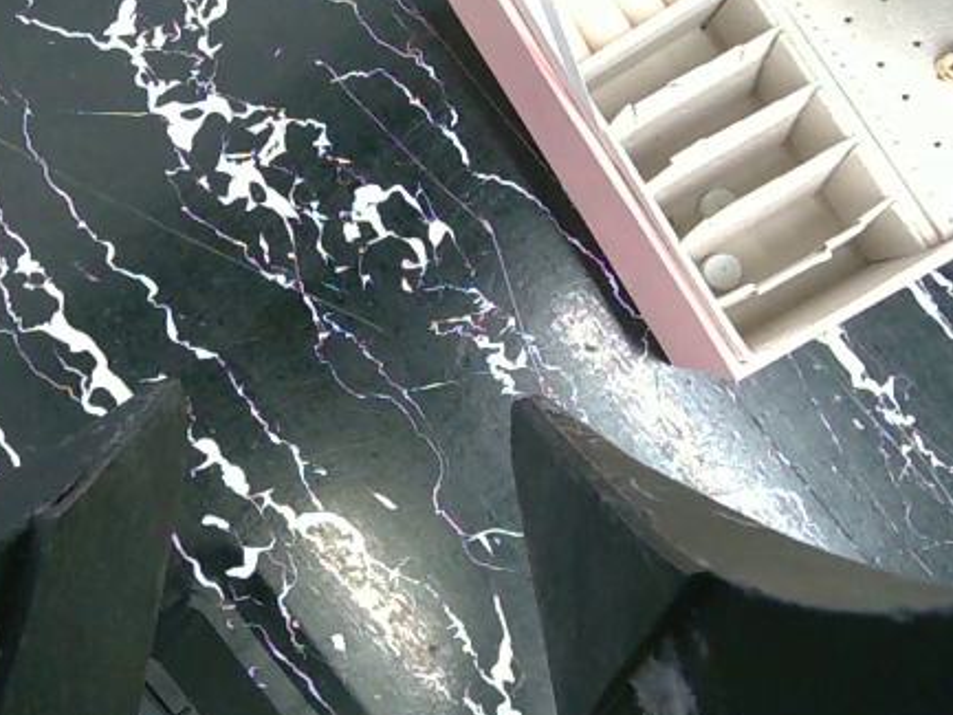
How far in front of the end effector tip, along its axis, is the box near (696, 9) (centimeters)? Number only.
15.8
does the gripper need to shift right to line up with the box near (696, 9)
Yes.
